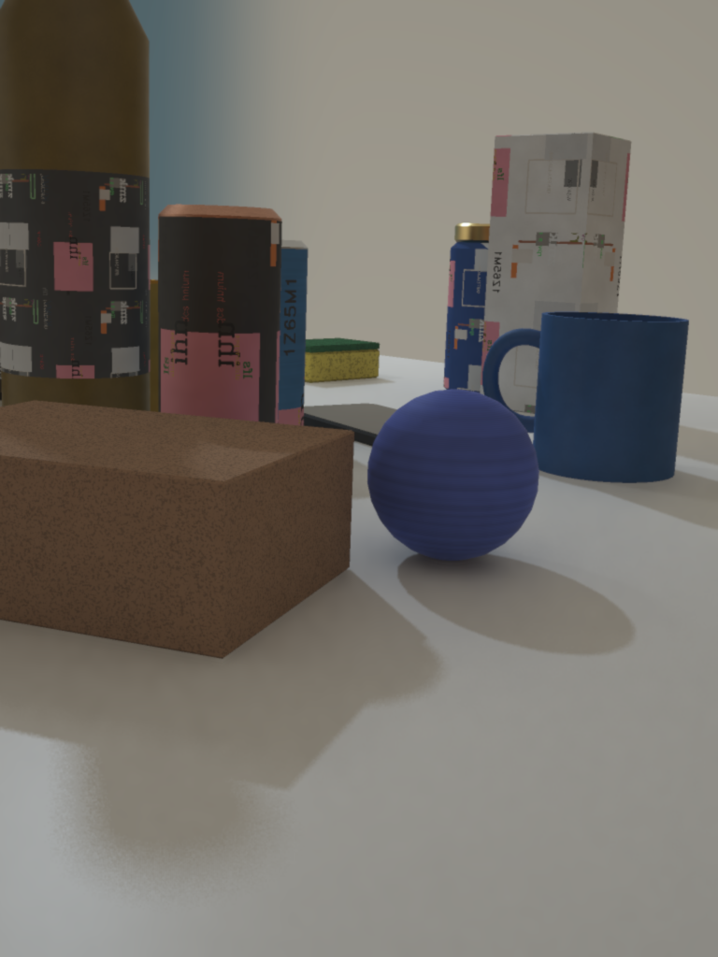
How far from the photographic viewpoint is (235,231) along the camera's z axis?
454mm

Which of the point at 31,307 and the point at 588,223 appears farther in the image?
the point at 588,223

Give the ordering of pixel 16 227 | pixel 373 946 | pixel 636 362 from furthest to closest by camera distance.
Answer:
pixel 16 227 → pixel 636 362 → pixel 373 946

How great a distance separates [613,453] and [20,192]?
35.7 cm

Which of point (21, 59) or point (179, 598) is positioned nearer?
point (179, 598)

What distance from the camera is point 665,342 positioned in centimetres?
58.5

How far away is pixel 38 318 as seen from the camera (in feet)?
2.05

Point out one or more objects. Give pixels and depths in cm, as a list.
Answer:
- mug (602, 393): 58.7 cm
- ball (452, 475): 39.9 cm

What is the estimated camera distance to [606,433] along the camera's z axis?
591 millimetres

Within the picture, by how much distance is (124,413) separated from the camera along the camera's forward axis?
0.43m

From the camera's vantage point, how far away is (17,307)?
63.0cm

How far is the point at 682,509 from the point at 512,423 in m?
0.16

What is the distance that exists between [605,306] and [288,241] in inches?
11.26

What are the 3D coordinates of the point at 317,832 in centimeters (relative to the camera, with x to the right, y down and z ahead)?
(-0.9, 7.3, 22.9)

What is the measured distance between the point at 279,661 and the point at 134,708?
2.00 inches

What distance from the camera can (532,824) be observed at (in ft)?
0.77

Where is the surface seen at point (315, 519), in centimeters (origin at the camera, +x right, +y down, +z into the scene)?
(-1.5, 1.4, 37.9)

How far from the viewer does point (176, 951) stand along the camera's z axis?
18.9cm
